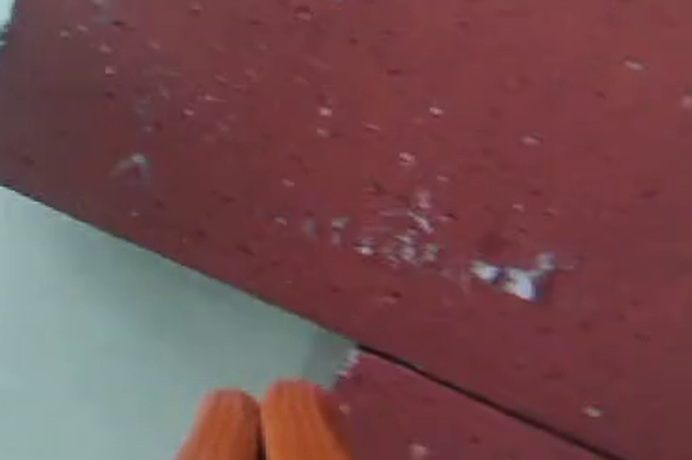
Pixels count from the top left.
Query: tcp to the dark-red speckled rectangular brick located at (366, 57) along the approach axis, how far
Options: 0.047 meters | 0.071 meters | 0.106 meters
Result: 0.106 meters
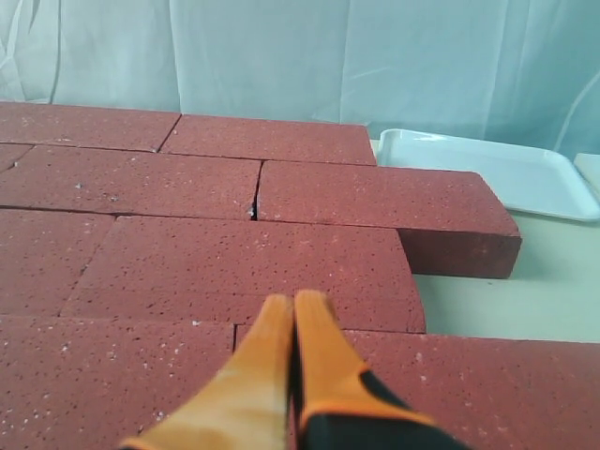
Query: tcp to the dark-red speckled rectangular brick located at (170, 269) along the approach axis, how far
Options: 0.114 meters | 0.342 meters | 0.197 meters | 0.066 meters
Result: 0.197 meters
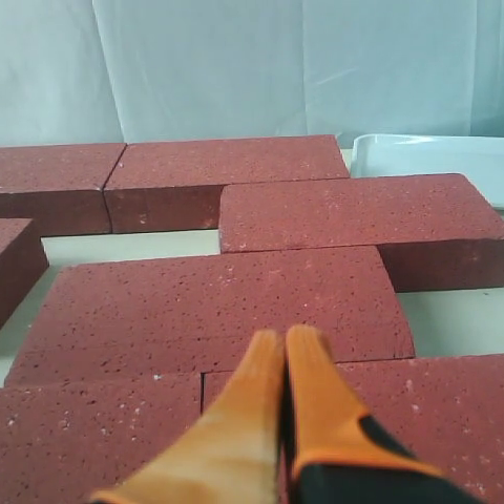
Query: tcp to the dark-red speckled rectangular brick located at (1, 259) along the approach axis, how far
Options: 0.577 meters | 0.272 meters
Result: 0.272 meters
